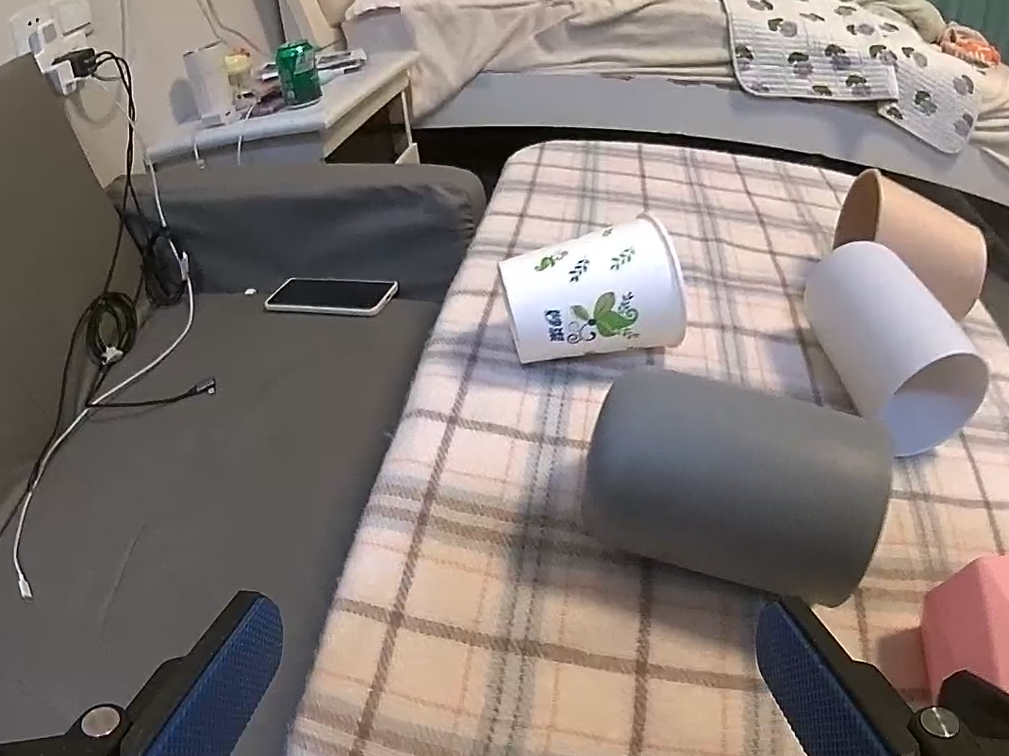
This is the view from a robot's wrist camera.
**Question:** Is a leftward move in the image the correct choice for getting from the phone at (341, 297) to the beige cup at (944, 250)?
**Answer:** no

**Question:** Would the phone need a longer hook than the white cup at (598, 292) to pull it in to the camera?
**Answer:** yes

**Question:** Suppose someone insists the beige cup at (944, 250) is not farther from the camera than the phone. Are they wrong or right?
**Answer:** right

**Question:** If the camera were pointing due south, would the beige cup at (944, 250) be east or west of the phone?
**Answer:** west

